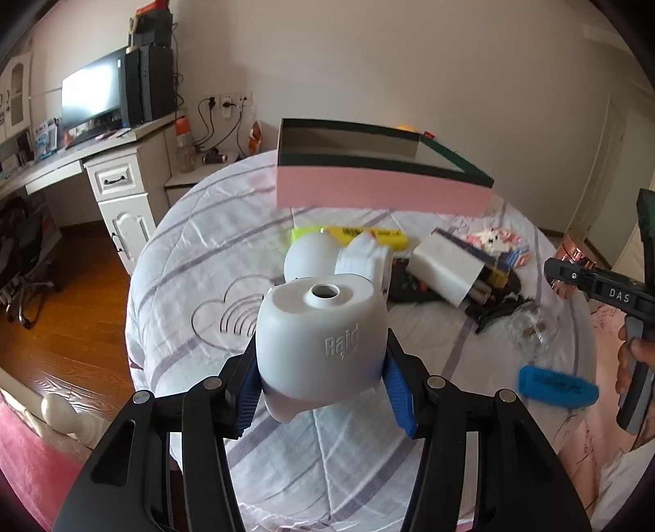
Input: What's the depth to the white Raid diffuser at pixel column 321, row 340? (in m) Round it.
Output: About 0.08 metres
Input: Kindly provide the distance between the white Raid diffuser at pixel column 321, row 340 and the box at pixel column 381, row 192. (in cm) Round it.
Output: About 22 centimetres
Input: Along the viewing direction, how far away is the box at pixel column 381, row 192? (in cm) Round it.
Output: About 26 centimetres
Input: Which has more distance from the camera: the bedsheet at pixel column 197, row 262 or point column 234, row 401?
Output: The bedsheet at pixel column 197, row 262
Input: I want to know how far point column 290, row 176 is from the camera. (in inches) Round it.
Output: About 9 inches
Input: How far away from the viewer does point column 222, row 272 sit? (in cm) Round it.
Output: About 17 centimetres
